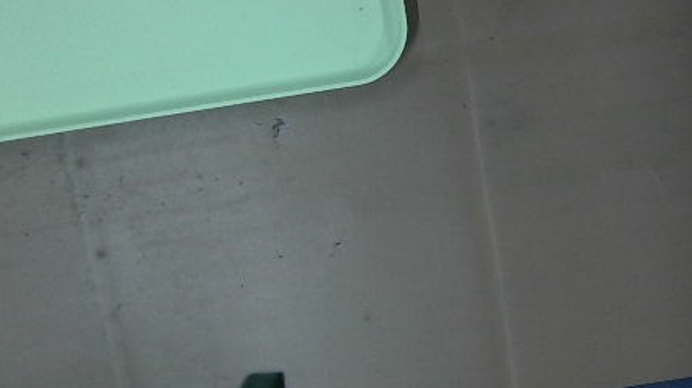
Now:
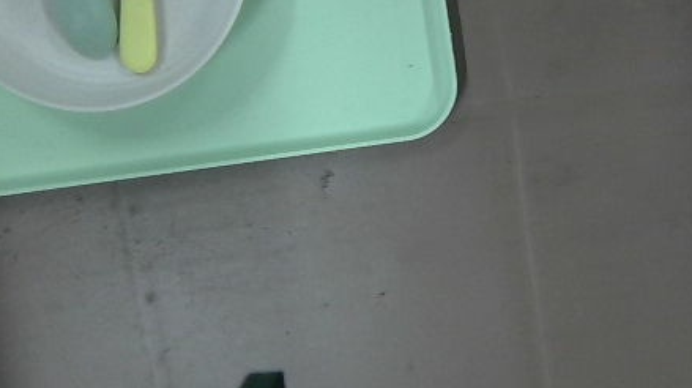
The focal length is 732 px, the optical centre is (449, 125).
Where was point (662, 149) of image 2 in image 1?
[619, 89]
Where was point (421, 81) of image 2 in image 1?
[372, 24]
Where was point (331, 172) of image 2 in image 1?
[282, 120]
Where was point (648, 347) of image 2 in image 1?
[609, 292]
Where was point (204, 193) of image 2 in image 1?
[152, 144]
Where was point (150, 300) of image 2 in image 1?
[101, 255]
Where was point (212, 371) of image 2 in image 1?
[166, 327]
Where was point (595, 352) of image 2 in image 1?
[555, 298]
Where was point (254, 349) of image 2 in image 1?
[209, 303]
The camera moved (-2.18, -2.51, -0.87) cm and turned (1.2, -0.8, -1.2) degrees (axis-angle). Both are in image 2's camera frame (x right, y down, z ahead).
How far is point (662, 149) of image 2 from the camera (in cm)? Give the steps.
Same point in image 1: (619, 89)
Lens distortion: small
Corrected for the turn = (619, 89) rotated by (-1.2, 0.8, 1.2) degrees = (630, 108)
Disparity in y = 108 − 149 = -41 px
Pixels from centre = 108 − 125 = -17 px
Depth = (focal length × move down − pixels from centre × move ahead) ÷ disparity = (732 × (-2.51) − (-17) × (-0.87)) ÷ (-41) = (-1837.32 − 14.79) ÷ (-41) = -1852.11 ÷ (-41) = 45.2 cm
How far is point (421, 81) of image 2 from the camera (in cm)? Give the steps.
Same point in image 1: (372, 24)
Lens distortion: small
Corrected for the turn = (372, 24) rotated by (-1.2, 0.8, 1.2) degrees = (384, 38)
Disparity in y = 38 − 81 = -43 px
Pixels from centre = 38 − 125 = -87 px
Depth = (focal length × move down − pixels from centre × move ahead) ÷ disparity = (732 × (-2.51) − (-87) × (-0.87)) ÷ (-43) = (-1837.32 − 75.69) ÷ (-43) = -1913.01 ÷ (-43) = 44.5 cm
